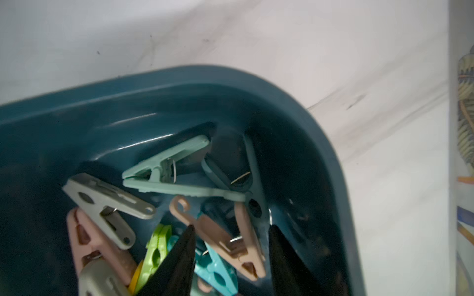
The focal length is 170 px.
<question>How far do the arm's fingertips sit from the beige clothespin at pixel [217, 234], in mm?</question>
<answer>12 millimetres.</answer>
